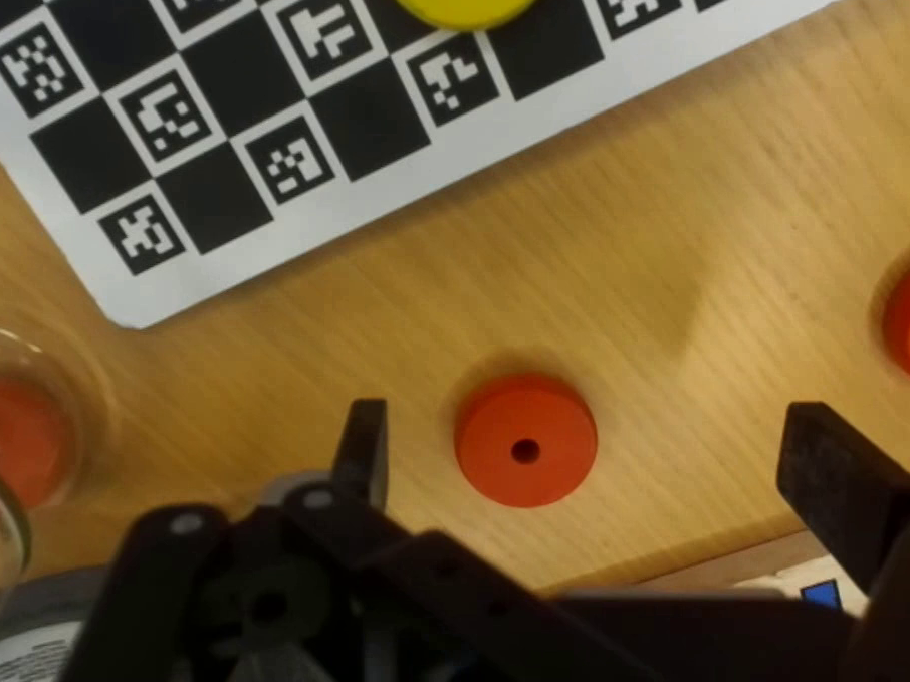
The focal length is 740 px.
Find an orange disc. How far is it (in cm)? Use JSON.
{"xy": [522, 429], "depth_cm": 18.8}
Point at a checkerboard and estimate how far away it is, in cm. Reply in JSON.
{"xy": [219, 105], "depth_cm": 15.9}
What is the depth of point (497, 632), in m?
0.081
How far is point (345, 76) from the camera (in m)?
0.156
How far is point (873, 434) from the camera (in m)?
0.200
